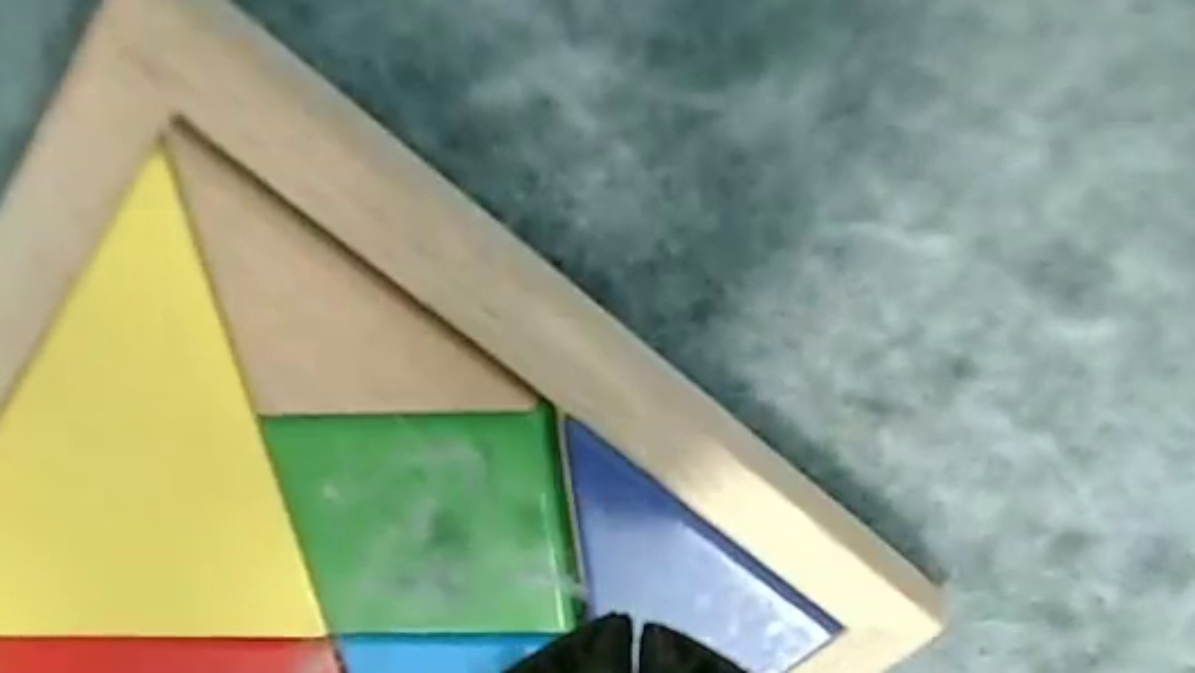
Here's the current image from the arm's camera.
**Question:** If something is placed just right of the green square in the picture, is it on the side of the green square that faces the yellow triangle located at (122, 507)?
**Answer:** no

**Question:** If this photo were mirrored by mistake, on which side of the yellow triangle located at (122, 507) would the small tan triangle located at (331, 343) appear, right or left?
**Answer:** left

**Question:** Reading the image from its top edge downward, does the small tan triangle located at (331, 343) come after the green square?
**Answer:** no

